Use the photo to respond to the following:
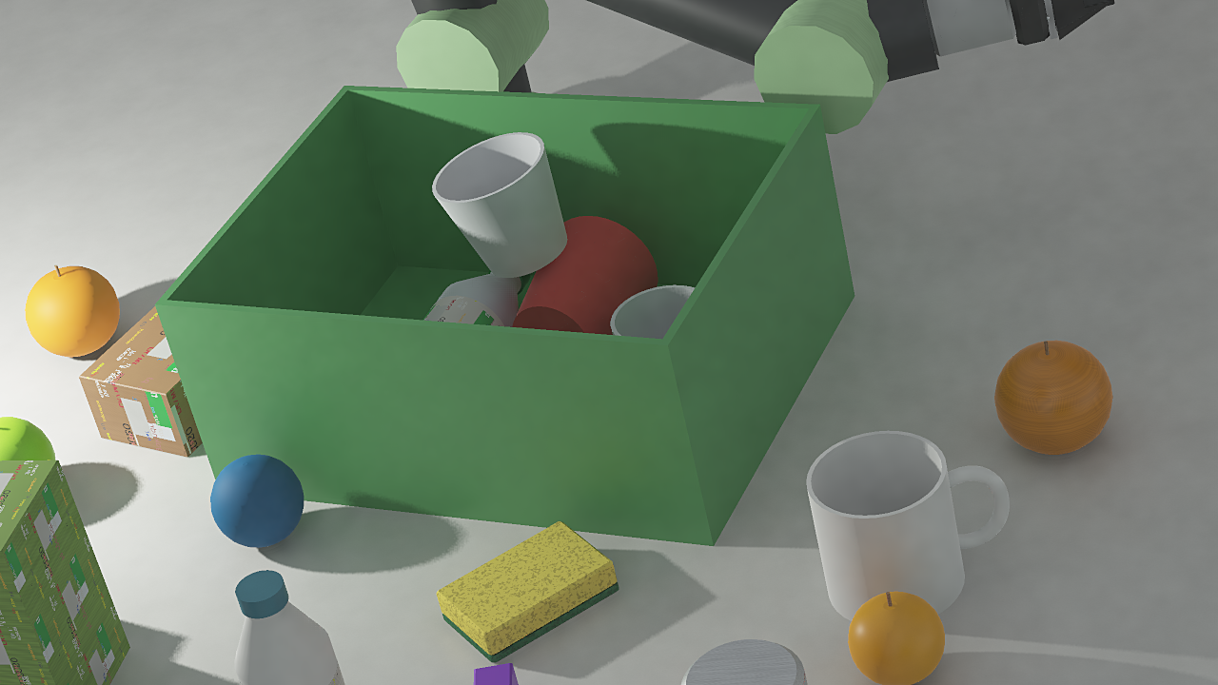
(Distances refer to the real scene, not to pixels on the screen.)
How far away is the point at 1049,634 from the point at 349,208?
0.72 meters

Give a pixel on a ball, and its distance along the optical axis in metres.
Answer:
(257, 500), 2.036 metres

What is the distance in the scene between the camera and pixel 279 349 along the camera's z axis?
6.661 ft

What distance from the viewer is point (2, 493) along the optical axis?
190.1 centimetres

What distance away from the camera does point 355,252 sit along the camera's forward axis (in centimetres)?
229.0

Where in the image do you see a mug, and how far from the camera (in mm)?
(899, 538), 1830 mm

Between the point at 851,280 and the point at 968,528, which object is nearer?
the point at 968,528

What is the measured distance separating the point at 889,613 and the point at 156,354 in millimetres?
680

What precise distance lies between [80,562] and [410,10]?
0.93 m

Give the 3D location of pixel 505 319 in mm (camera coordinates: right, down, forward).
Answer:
(-78, -18, 2175)

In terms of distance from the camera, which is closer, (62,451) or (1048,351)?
(1048,351)

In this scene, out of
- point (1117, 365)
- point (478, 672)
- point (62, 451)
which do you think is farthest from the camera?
point (62, 451)

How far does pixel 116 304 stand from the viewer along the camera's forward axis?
2327mm

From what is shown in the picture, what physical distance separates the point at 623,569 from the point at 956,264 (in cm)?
40.2

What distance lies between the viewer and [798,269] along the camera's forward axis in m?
2.08

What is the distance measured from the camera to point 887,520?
1.82 meters

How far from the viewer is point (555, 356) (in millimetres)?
1929

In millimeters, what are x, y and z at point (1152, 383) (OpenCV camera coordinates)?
(382, 29, 2029)

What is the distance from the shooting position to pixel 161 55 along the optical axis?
275.8 cm
